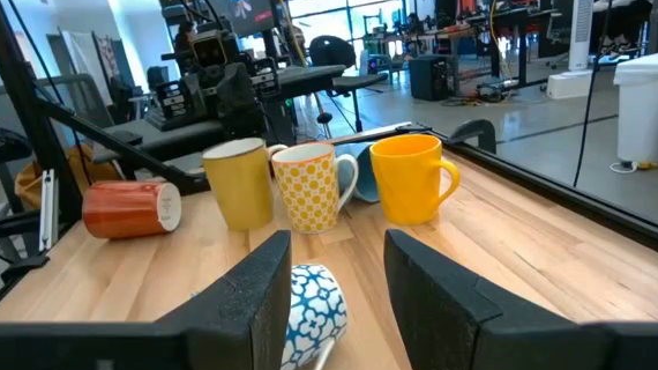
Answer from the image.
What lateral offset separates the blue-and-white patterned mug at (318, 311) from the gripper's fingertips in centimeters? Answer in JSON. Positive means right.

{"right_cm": -0.3}

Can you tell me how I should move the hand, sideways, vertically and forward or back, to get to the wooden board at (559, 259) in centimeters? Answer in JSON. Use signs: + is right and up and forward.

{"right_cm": 23.8, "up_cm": -14.6, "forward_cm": 22.0}

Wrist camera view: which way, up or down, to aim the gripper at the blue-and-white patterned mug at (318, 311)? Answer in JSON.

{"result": "down"}

